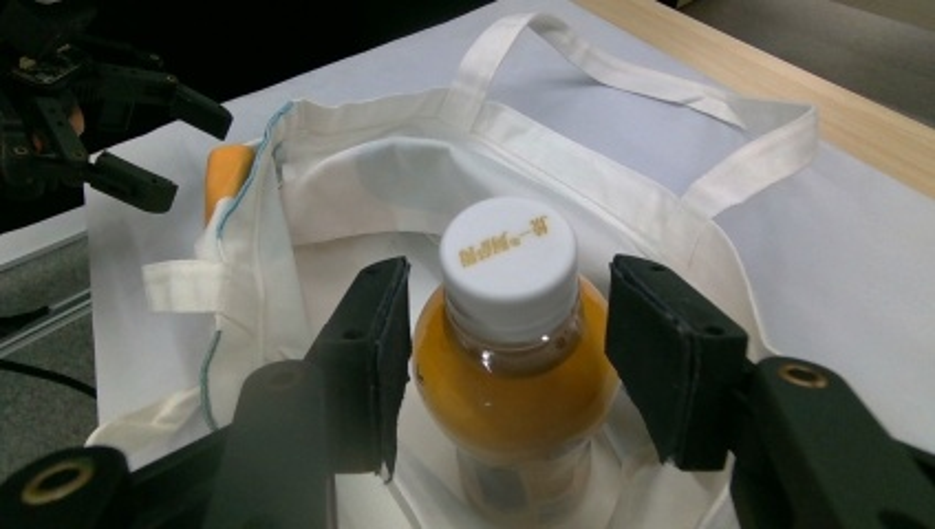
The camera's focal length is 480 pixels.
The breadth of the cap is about 22 millimeters.
